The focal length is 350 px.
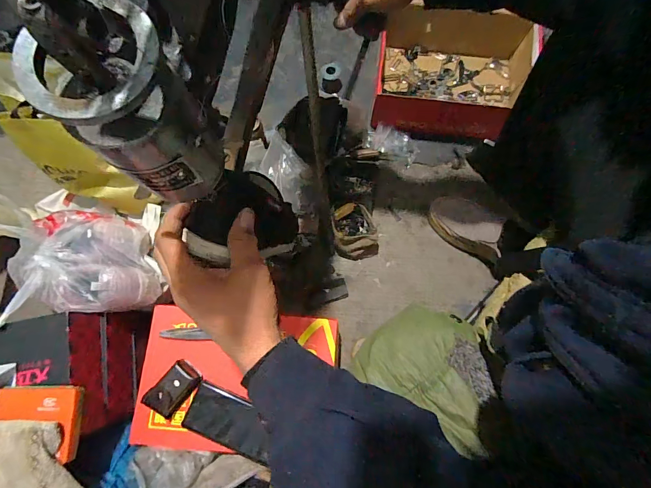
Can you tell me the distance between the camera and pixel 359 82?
82.8 cm

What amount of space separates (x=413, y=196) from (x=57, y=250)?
664mm

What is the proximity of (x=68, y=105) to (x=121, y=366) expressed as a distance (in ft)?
1.876

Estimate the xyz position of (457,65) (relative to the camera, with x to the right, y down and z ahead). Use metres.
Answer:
(0.311, -0.419, 0.825)

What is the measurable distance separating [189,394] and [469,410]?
16.81 inches

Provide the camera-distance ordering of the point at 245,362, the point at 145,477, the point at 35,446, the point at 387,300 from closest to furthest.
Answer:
the point at 245,362
the point at 35,446
the point at 145,477
the point at 387,300

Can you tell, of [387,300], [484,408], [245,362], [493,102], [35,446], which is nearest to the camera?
[245,362]

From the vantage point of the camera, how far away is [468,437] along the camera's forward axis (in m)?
0.319

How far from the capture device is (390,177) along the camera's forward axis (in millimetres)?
785

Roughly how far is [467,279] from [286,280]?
14.93 inches

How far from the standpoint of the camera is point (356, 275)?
74.2cm

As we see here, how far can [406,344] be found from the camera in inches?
14.70

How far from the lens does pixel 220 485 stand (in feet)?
1.779

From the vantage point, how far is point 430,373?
0.344m

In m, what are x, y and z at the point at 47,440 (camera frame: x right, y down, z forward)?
(-0.326, 0.231, 0.412)

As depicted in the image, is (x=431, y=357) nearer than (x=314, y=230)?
Yes

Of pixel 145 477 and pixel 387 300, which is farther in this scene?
pixel 387 300

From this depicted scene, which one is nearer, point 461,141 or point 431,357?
point 431,357

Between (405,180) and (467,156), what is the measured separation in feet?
0.501

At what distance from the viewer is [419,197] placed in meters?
0.783

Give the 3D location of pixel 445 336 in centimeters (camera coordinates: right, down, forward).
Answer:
(12.4, 9.5, 36.1)

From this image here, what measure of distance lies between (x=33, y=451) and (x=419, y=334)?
457 mm

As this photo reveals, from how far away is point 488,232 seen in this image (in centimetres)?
67.4
